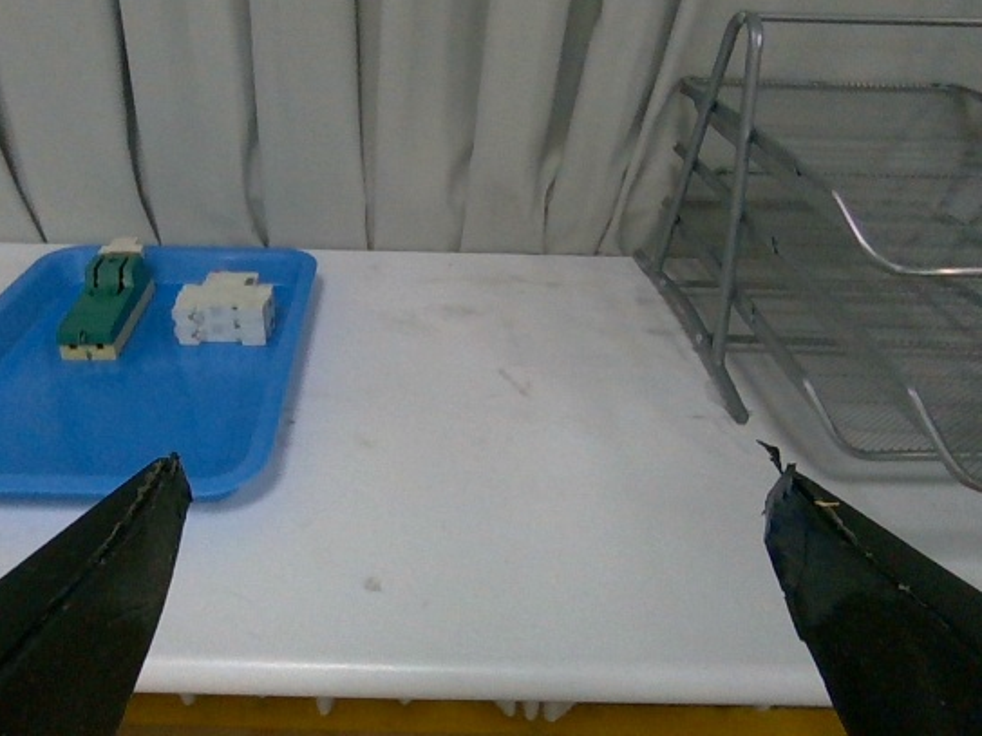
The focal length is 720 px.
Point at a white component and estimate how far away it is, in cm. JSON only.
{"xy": [225, 311], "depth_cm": 58.2}
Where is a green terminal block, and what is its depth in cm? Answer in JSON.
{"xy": [105, 304], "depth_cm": 60.0}
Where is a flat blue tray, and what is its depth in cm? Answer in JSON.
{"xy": [8, 413], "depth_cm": 52.2}
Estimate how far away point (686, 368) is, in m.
0.588
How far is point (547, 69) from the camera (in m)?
0.634
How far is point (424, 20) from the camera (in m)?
0.613
